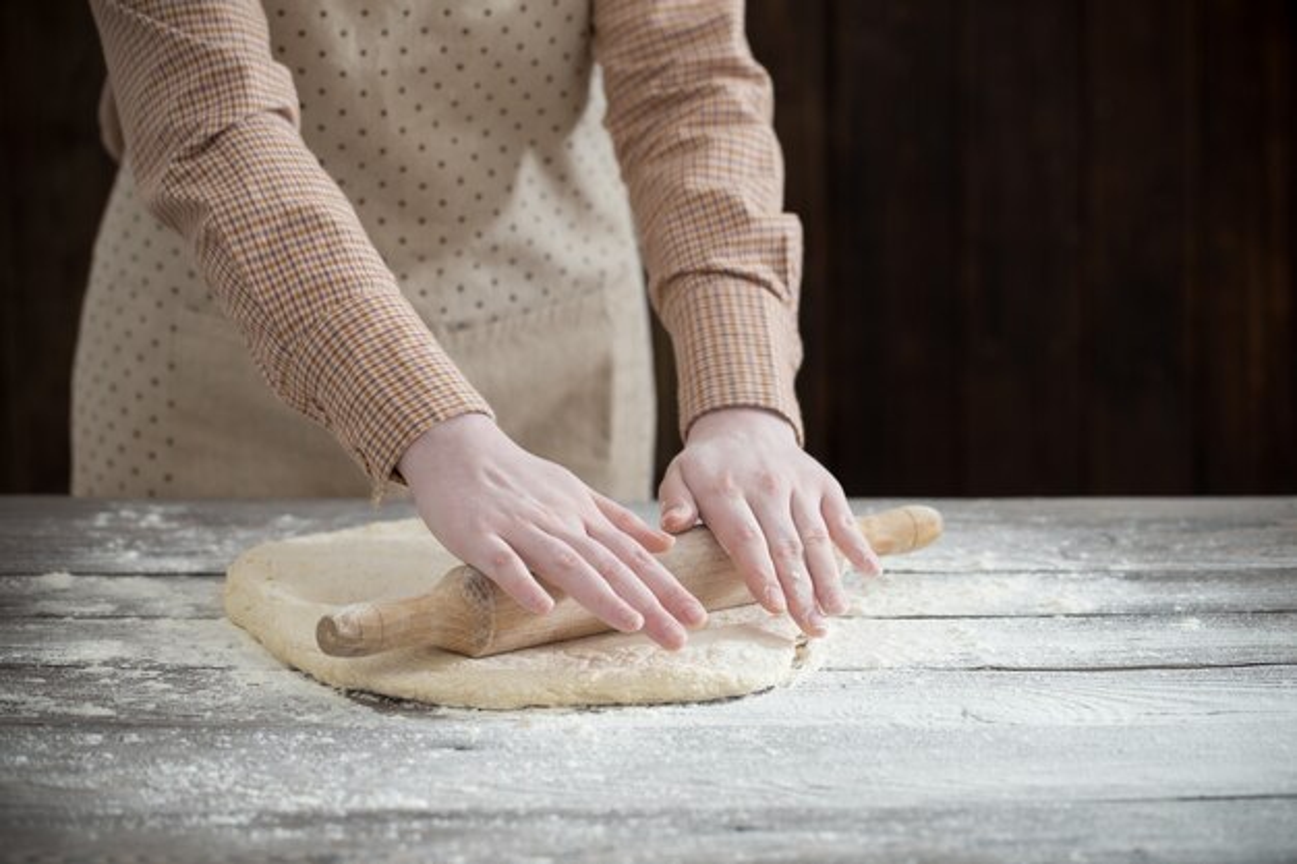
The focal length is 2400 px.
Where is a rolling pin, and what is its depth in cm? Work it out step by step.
Position in the image: (508, 624)
Edges: (322, 643), (937, 525)
Size in the image = sqrt((937 - 322)^2 + (643 - 525)^2) = 626 px
Physical size: about 36.9 cm
Depth = focal length * physical size / size in the image = 2400 * 36.9 / 626 = 141.5 cm
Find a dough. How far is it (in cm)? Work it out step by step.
Position in the image: (504, 678)
Edges: (226, 591), (811, 666)
Size in the image = sqrt((811 - 226)^2 + (666 - 591)^2) = 590 px
Physical size: about 35.2 cm
Depth = focal length * physical size / size in the image = 2400 * 35.2 / 590 = 143.2 cm
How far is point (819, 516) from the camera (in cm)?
152.2
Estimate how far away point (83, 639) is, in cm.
148.6
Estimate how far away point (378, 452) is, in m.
1.487
